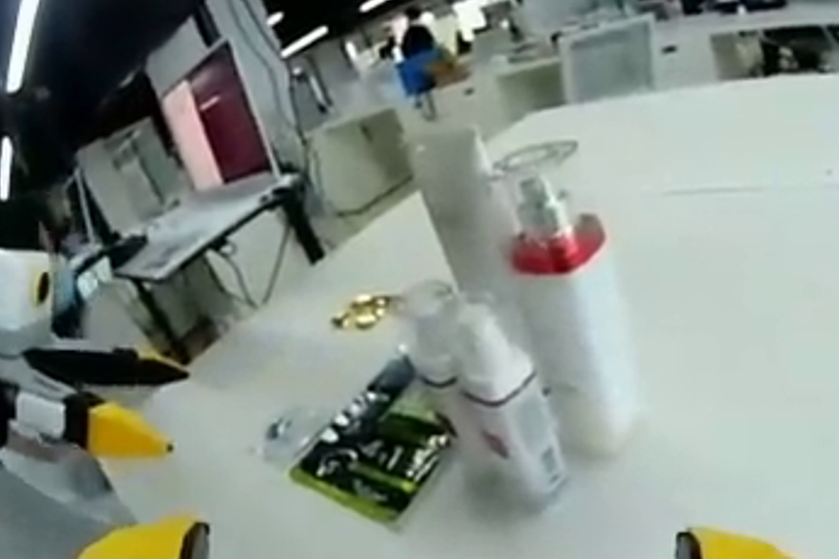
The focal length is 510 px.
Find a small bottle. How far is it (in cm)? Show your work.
Location: (499, 382)
Opposite edges: (469, 417), (540, 391)
Size in the image = √((540 − 469)² + (417 − 391)²) = 76 px
Actual size ≈ 3.4 cm
Depth = focal length × actual size / size in the image = 510 × 3.4 / 76 = 22.8 cm
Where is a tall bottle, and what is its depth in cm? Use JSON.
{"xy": [560, 253], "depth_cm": 21.3}
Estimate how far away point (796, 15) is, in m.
1.754
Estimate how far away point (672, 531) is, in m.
0.201
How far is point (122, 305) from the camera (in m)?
1.606
